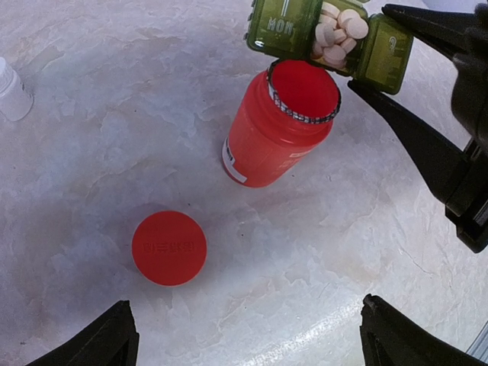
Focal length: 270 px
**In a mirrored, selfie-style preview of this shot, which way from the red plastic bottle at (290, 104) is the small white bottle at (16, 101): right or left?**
right

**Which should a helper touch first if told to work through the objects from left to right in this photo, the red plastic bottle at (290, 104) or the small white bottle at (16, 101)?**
the small white bottle

